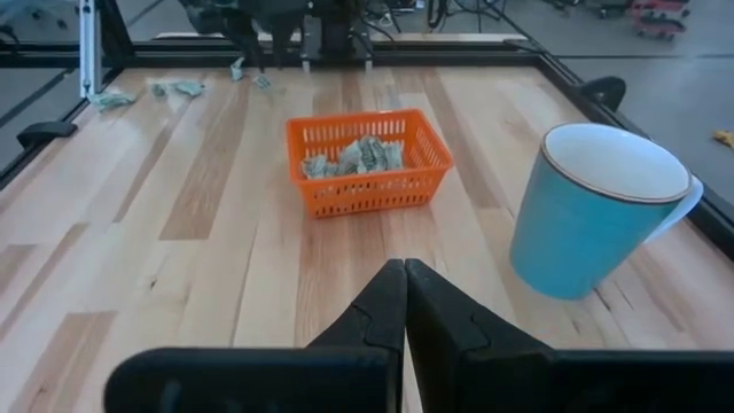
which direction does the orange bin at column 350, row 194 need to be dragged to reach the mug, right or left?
right
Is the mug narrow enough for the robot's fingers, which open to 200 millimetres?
yes
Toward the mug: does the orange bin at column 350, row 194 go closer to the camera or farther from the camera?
closer
